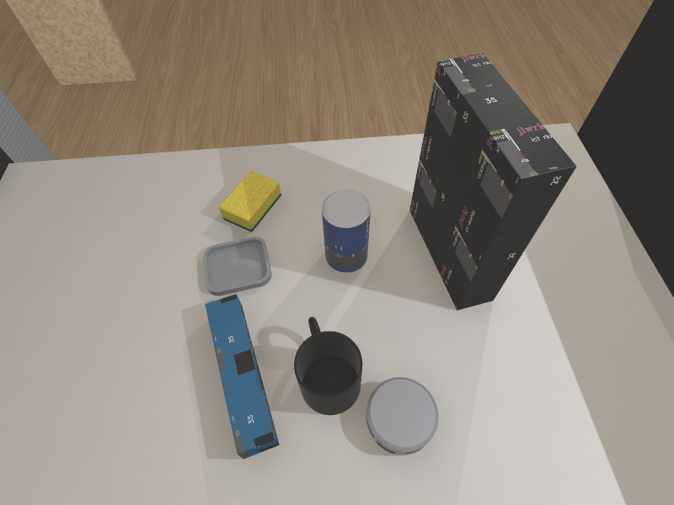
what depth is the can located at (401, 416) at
About 0.495 m.

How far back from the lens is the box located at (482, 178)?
About 0.449 m.

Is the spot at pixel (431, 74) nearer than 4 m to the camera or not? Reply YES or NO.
YES.

